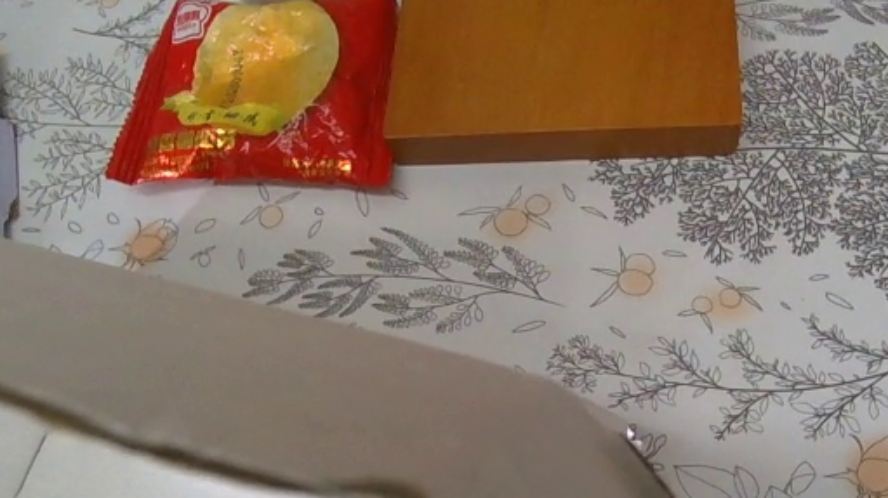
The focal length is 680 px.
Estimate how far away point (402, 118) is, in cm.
23.3
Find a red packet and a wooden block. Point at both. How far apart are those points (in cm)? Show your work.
Red packet: pixel (252, 92), depth ~ 24.7 cm
Wooden block: pixel (577, 39), depth ~ 23.4 cm
Difference in the image plane ~ 11.9 cm
Depth difference = 24.7 - 23.4 = 1.3 cm
Distance = sqrt(difference in the image plane**2 + depth difference**2) = sqrt(11.9**2 + 1.3**2) = 12.0 cm
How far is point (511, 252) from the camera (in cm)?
23.1
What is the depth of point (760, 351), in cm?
20.9
